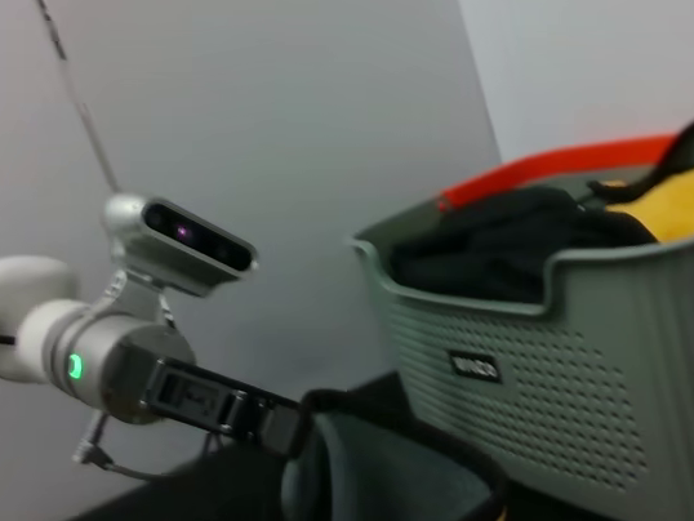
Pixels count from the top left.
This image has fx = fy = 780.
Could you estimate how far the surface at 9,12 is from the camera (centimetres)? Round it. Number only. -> 69
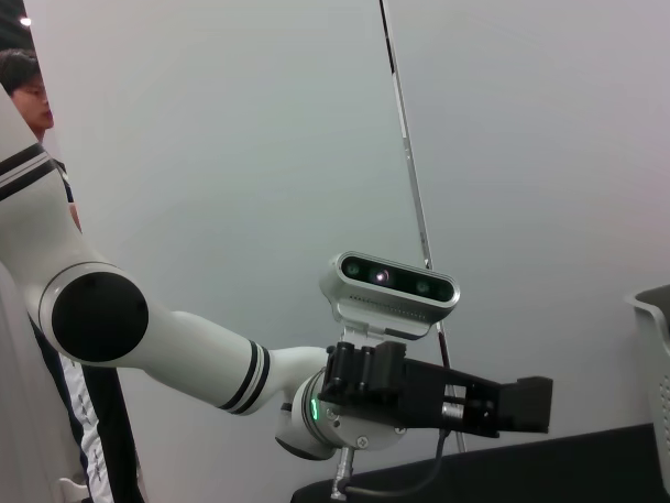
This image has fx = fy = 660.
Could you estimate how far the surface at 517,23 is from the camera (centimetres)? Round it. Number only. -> 72
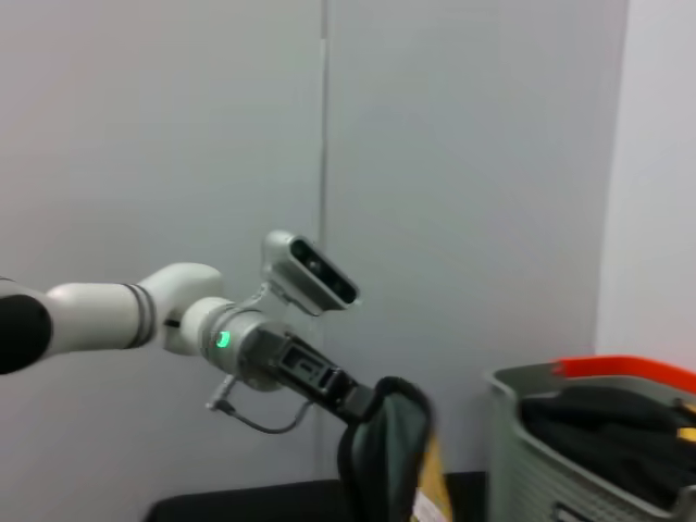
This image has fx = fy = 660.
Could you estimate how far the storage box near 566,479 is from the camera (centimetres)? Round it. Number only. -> 59
